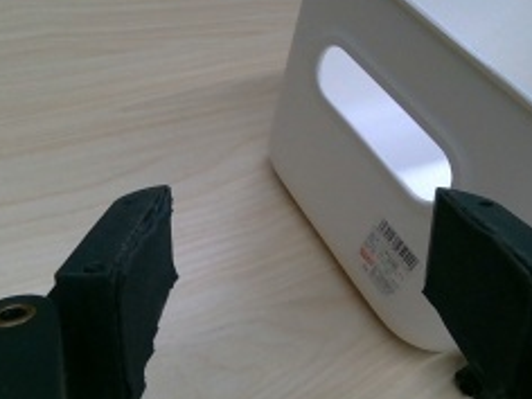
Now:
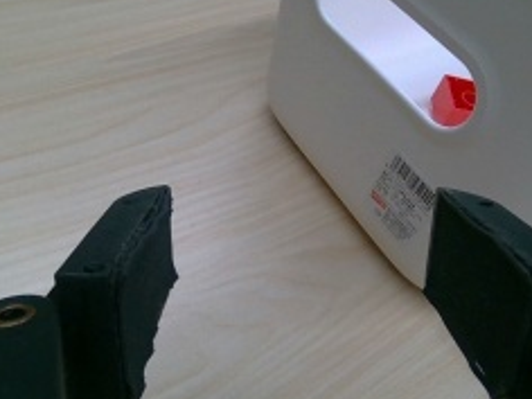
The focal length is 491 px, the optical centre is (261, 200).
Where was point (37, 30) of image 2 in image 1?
[59, 78]
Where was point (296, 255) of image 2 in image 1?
[289, 303]
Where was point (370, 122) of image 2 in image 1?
[361, 188]
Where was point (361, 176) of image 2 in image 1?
[352, 234]
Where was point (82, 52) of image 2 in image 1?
[99, 101]
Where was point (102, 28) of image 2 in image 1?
[119, 78]
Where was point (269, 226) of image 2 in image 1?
[265, 274]
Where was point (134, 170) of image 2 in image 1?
hidden
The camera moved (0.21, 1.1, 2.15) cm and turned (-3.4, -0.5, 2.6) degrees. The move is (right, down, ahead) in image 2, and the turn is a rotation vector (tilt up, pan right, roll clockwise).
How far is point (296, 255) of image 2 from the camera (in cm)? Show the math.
In image 1: (289, 303)
Lens distortion: small
With the camera's turn undone = (289, 303) rotated by (3.4, 0.5, -2.6) degrees = (297, 272)
Shift in y = 272 - 255 = 17 px
Pixels from centre = 272 - 200 = 72 px
Depth = (focal length * move down - pixels from centre * move ahead) / shift = (491 * 1.1 - 72 * 2.15) / 17 = (540.1 - 154.8) / 17 = 385.3 / 17 = 22.7 cm
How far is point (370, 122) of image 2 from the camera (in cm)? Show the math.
In image 1: (361, 188)
Lens distortion: small
With the camera's turn undone = (361, 188) rotated by (3.4, 0.5, -2.6) degrees = (365, 154)
Shift in y = 154 - 122 = 32 px
Pixels from centre = 154 - 200 = -46 px
Depth = (focal length * move down - pixels from centre * move ahead) / shift = (491 * 1.1 - (-46) * 2.15) / 32 = (540.1 - (-98.9)) / 32 = 639 / 32 = 20.0 cm
